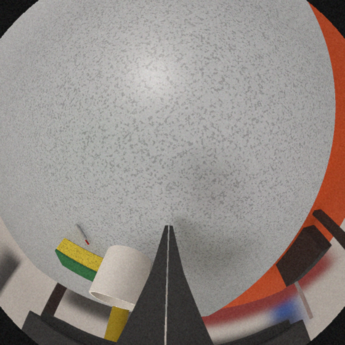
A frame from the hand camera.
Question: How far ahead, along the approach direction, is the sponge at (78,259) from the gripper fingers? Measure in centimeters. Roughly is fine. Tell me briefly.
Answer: The sponge at (78,259) is 1cm ahead.

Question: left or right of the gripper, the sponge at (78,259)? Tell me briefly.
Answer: Left for the sponge at (78,259).

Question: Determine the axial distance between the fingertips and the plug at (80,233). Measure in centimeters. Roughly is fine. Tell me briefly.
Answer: Approximately 3cm.

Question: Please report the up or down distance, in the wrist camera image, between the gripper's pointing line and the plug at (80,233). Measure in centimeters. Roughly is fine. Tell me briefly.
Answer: A correction of 6cm down.

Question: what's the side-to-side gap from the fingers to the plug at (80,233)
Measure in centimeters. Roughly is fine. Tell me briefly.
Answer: Roughly 14cm to the left for the plug at (80,233).

